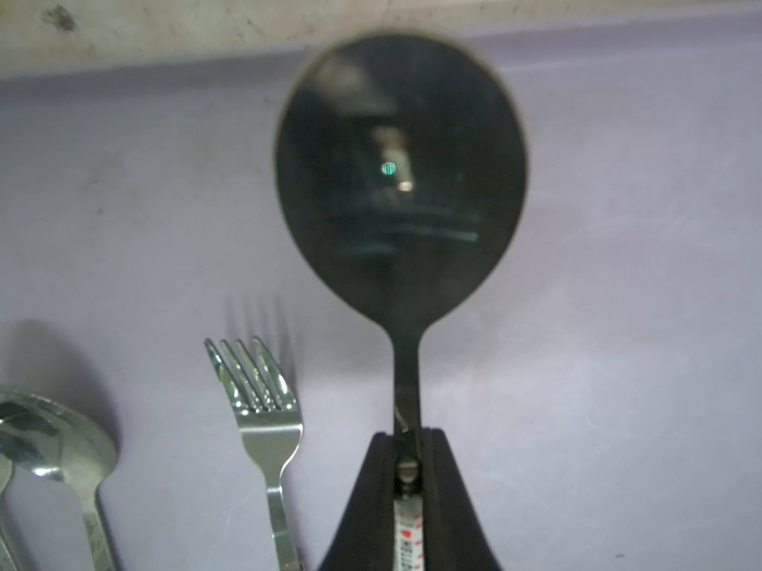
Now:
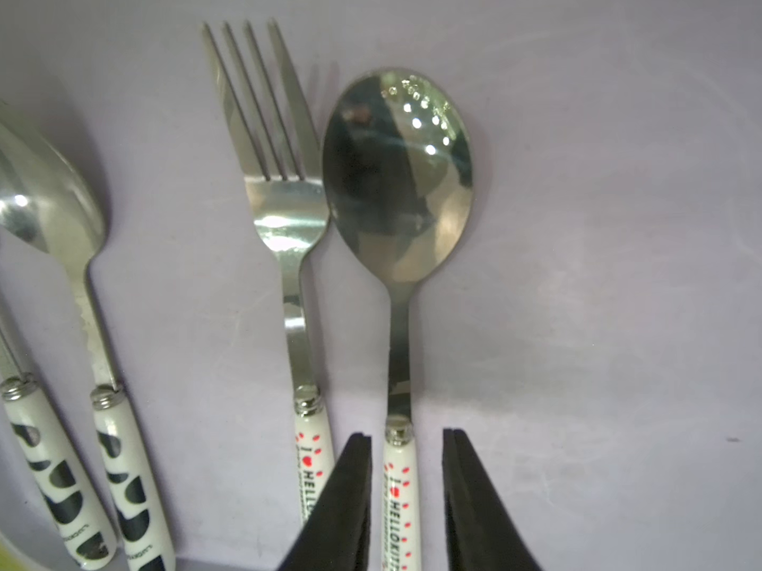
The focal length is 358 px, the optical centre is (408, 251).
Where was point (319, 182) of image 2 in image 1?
[292, 406]
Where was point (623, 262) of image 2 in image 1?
[516, 443]
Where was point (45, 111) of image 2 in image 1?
[69, 376]
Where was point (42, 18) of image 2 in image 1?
[72, 316]
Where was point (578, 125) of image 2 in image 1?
[470, 361]
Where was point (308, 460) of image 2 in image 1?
out of view
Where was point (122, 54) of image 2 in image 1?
[136, 336]
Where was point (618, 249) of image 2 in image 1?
[511, 435]
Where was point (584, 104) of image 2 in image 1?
[472, 349]
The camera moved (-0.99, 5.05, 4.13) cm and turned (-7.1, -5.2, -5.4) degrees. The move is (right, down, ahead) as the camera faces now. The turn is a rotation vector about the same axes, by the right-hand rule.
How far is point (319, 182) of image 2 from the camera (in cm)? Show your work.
In image 1: (292, 406)
Lens distortion: small, but non-square pixels can throw off triangulation
Depth ≈ 9.5 cm
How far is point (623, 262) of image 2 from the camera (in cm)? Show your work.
In image 1: (516, 443)
Lens distortion: small, but non-square pixels can throw off triangulation
Depth ≈ 9.2 cm
